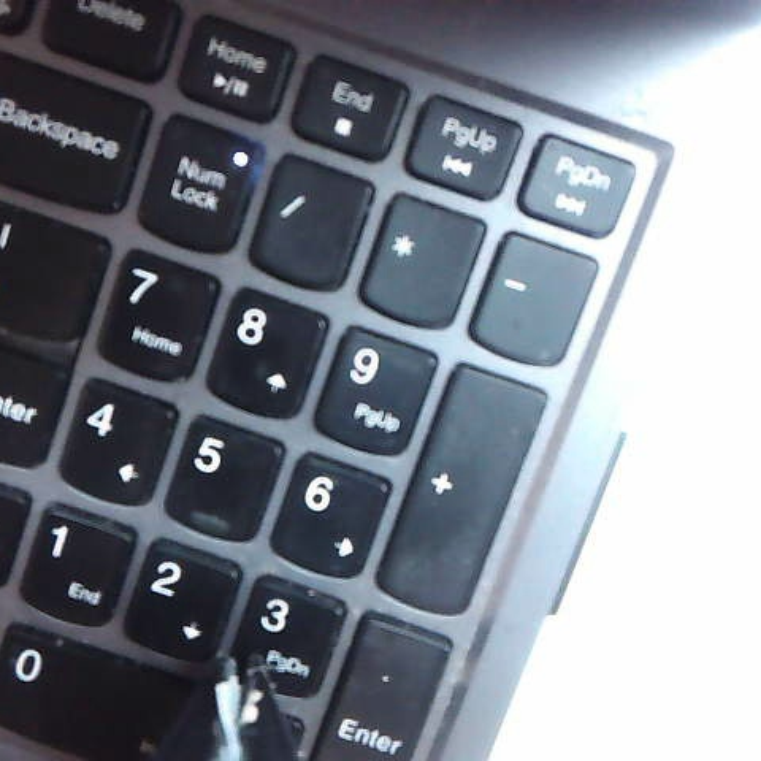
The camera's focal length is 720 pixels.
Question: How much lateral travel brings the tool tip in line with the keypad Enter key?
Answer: About 2.0 cm right, I think.

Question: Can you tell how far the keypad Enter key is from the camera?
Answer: Maybe 10.4 cm.

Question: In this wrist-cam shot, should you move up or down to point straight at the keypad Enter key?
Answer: It has to go down to point at the keypad Enter key.

